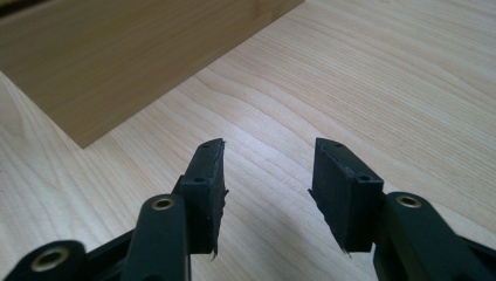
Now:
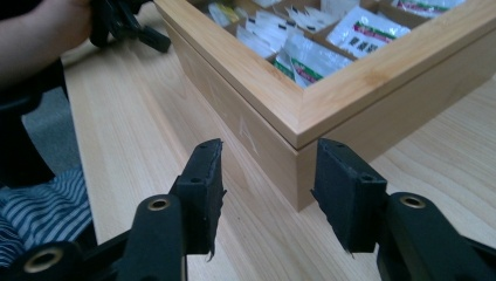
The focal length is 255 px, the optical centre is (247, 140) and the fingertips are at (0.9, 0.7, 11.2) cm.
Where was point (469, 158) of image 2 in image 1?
[275, 68]
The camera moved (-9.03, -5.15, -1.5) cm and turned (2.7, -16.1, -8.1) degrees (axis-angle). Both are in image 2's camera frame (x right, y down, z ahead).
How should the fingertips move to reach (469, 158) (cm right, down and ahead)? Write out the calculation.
Same point in image 1: (275, 68)
Lens distortion: small
Corrected for the turn = (275, 68) rotated by (-2.7, 16.1, 8.1) degrees = (361, 86)
Parallax in x = 361 − 469 = -108 px
Pixels from centre = 361 − 247 = 114 px
Depth = (focal length × move right − pixels from centre × move ahead) ÷ parallax = (255 × (-9.03) − 114 × (-1.5)) ÷ (-108) = (-2302.65 − (-171)) ÷ (-108) = -2131.65 ÷ (-108) = 19.7 cm
Right of the camera = (x − centre x) × depth ÷ focal length = (469 − 247) × 19.7 ÷ 255 = 17.2 cm
Down from the camera = (y − centre y) × depth ÷ focal length = (158 − 140) × 19.7 ÷ 255 = 1.4 cm
Offset = (right, down, depth) − fingertips = (17.2, 1.4, 19.7) − (0.9, 0.7, 11.2) = (16.3, 0.7, 8.5) cm
Would the fingertips close on that exact spot? no
